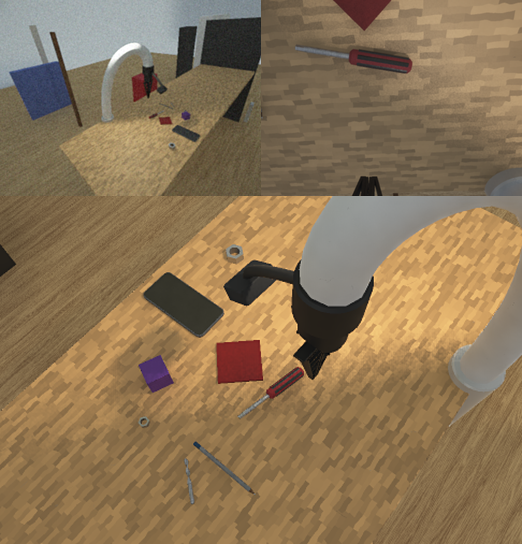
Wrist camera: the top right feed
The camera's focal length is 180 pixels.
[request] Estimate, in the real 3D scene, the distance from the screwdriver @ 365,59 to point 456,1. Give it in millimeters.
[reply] 116 millimeters
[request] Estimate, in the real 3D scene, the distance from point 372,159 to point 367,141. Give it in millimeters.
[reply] 38 millimeters
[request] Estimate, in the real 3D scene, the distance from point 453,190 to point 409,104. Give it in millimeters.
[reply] 206 millimeters
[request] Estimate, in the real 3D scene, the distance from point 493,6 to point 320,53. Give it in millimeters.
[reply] 198 millimeters
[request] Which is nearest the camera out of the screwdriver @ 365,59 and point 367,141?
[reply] The screwdriver @ 365,59
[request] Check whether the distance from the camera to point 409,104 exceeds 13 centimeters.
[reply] Yes
